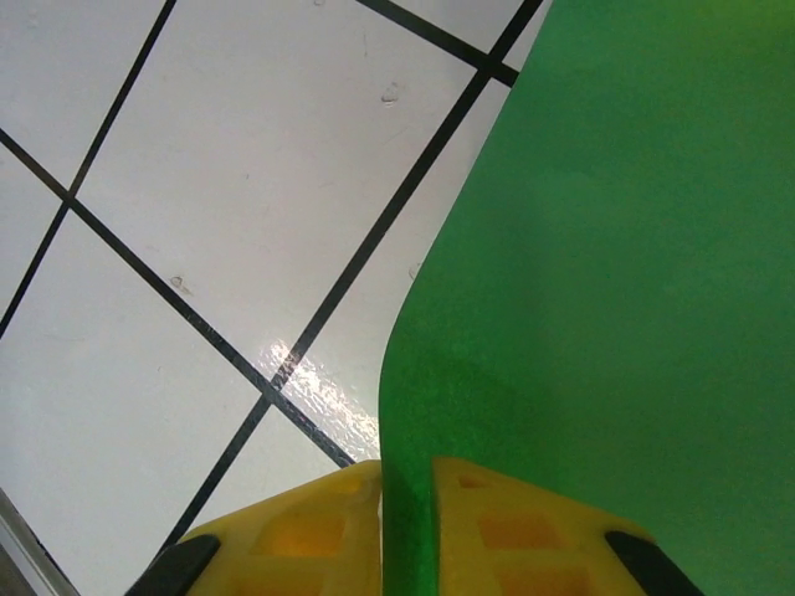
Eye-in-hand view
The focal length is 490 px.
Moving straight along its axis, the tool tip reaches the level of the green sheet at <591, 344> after 0.020 m.
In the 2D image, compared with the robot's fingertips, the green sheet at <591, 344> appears higher.
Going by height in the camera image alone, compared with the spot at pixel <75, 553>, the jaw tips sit higher.
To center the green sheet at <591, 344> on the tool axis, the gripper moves 0.039 m right and 0.019 m up.
